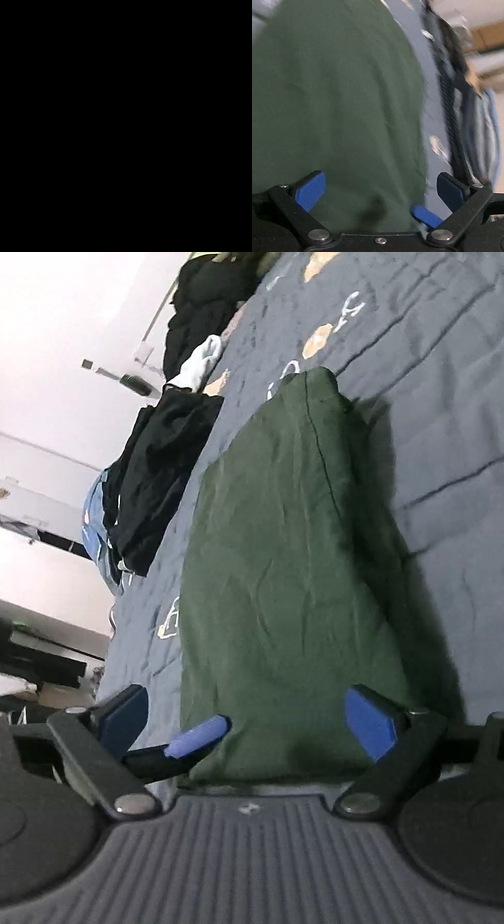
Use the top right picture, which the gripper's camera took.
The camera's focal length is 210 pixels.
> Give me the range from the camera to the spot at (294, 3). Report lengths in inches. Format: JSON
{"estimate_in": 5.4}
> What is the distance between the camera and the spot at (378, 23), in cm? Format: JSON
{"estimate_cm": 24.0}
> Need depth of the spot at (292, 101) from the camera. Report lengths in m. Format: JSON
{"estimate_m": 0.125}
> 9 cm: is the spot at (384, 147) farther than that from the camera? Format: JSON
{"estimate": true}
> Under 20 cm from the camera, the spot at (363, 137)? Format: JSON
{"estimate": true}
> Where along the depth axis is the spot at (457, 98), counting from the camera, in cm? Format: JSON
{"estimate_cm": 68.2}
